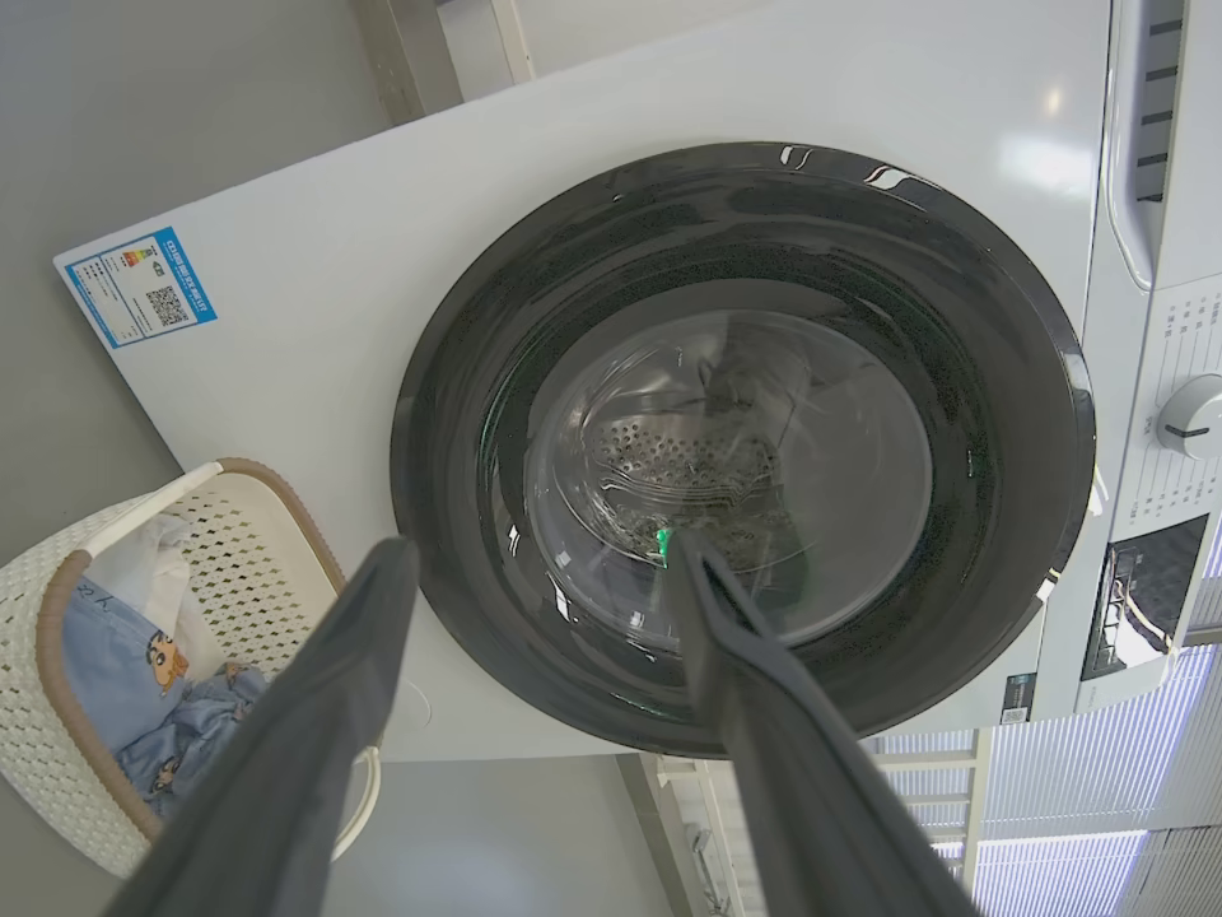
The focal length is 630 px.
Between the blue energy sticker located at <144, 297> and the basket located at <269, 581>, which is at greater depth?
The basket.
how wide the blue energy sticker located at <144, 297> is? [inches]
2.6 in.
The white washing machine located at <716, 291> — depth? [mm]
384 mm.
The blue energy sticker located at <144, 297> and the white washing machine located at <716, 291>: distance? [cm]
39.6 cm.
